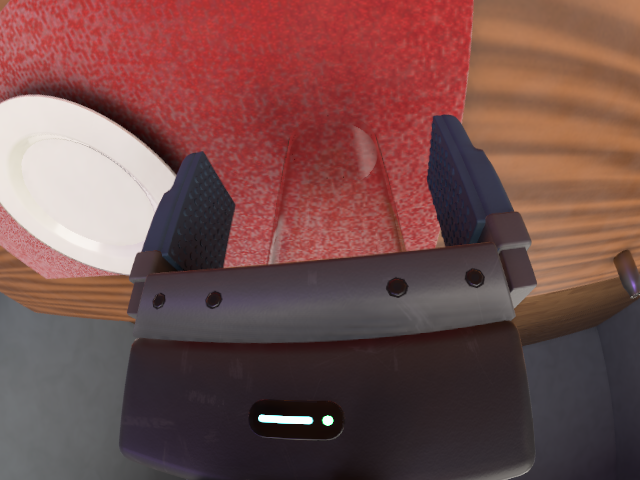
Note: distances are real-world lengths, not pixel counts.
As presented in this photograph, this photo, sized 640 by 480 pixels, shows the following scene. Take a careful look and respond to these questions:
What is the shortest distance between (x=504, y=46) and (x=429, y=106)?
6.4 cm

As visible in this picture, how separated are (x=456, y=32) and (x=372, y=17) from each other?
4.7 cm

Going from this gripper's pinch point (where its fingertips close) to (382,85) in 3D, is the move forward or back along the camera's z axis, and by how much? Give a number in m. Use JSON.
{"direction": "forward", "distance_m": 0.030}

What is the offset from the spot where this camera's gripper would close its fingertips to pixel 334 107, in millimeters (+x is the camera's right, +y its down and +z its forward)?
(9, -47, 44)

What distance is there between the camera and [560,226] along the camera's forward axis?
28.3 centimetres

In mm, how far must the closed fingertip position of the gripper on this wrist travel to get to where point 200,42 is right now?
98

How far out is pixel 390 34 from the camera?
0.425 feet

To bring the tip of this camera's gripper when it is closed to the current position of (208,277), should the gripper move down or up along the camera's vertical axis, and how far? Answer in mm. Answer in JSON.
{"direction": "down", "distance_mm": 43}

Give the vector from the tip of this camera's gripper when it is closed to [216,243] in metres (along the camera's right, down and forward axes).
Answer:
(-0.045, 0.035, -0.002)

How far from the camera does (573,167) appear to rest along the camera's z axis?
20.5 centimetres

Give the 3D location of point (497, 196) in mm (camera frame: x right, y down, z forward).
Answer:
(52, -13, 78)

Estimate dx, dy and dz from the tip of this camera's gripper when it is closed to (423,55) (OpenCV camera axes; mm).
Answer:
(57, -68, 11)

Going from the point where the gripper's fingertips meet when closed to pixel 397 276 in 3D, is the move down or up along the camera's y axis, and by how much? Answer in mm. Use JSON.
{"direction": "down", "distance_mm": 41}

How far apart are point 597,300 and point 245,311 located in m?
5.169

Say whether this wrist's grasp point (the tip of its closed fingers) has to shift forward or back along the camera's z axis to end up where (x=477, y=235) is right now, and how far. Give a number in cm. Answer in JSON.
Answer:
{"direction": "back", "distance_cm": 4.6}

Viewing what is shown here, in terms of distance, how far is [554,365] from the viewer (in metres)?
4.739

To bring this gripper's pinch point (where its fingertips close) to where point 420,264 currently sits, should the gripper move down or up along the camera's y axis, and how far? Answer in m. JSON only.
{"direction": "down", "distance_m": 0.039}

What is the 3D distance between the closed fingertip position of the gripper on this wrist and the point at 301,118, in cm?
6.7

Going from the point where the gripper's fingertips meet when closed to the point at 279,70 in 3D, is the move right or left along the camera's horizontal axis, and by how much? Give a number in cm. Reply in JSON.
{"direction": "left", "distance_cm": 2.3}

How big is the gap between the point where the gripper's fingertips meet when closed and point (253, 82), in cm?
7.4
